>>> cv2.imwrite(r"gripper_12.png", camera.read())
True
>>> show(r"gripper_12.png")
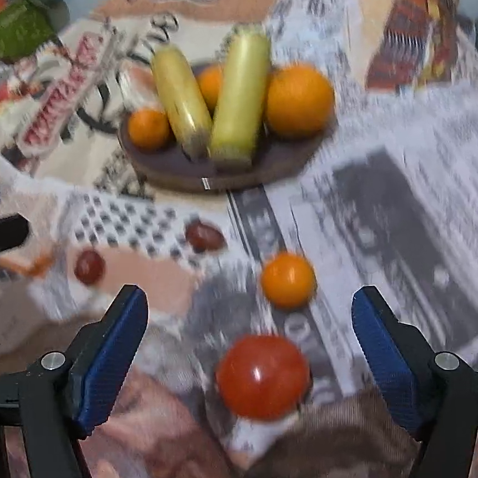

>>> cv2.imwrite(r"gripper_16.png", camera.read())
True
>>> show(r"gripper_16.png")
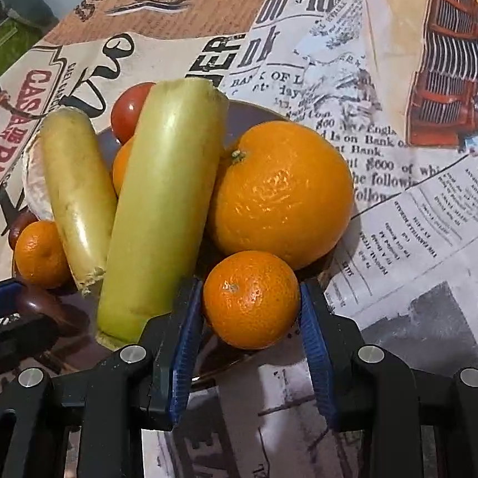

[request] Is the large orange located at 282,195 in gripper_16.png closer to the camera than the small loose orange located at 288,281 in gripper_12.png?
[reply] Yes.
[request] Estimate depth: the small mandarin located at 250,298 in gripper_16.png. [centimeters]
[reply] 10.2 centimeters.
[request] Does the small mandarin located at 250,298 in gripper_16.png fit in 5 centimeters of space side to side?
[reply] Yes.
